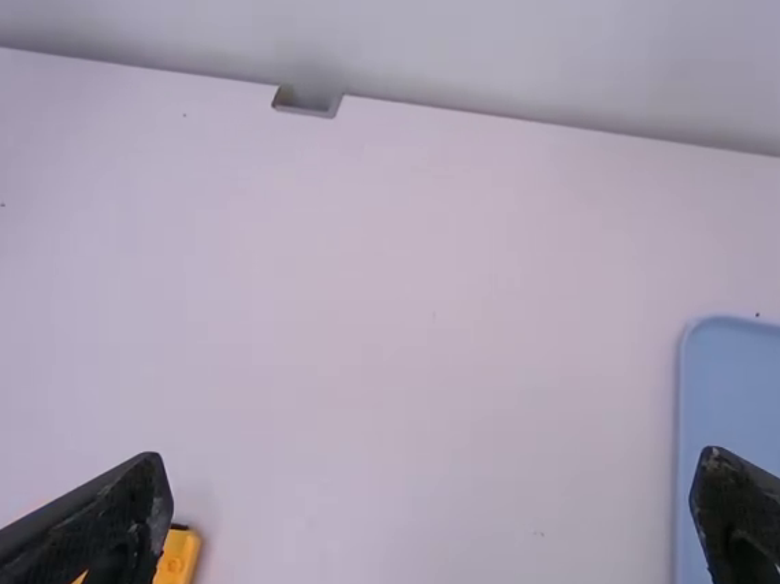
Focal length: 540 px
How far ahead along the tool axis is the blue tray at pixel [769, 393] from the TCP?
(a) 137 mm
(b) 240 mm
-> (b) 240 mm
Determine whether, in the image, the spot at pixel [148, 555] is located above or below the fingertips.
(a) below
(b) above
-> (a) below
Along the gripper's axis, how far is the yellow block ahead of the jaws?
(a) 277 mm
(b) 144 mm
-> (b) 144 mm
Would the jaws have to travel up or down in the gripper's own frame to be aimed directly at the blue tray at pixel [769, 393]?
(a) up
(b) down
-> (b) down
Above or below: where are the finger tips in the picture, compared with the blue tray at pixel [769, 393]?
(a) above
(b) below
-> (b) below
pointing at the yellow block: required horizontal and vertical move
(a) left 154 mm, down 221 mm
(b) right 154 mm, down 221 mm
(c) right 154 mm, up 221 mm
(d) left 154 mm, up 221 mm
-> (a) left 154 mm, down 221 mm
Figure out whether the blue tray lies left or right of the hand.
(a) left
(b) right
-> (b) right
